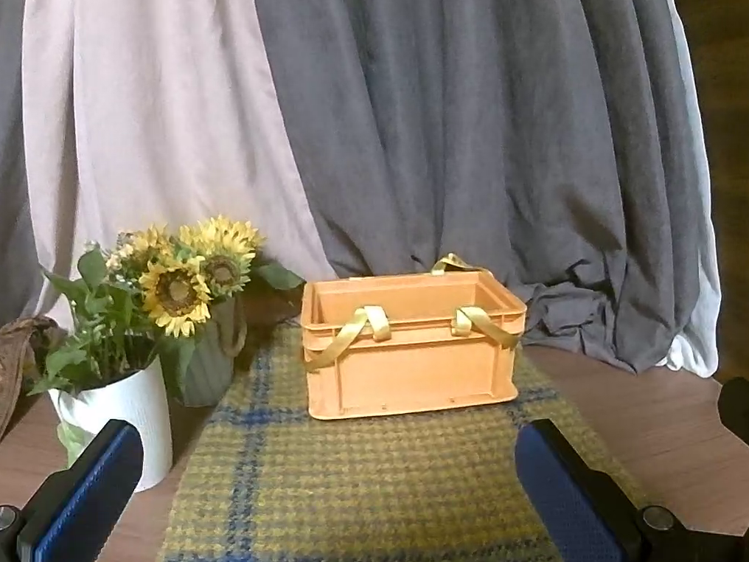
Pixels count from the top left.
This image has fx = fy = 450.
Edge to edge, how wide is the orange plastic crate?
Approximately 28.2 centimeters.
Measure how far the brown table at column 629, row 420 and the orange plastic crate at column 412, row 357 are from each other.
Approximately 32.8 centimeters.
